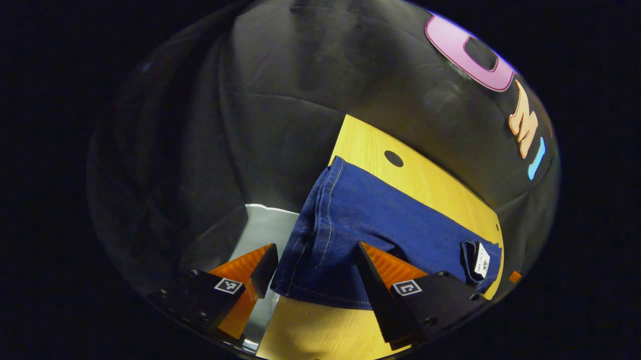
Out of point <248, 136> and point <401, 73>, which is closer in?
Point <401, 73>
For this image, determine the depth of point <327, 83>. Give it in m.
Around 0.337 m
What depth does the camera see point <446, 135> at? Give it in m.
Around 0.349 m
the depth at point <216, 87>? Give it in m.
Around 0.257 m
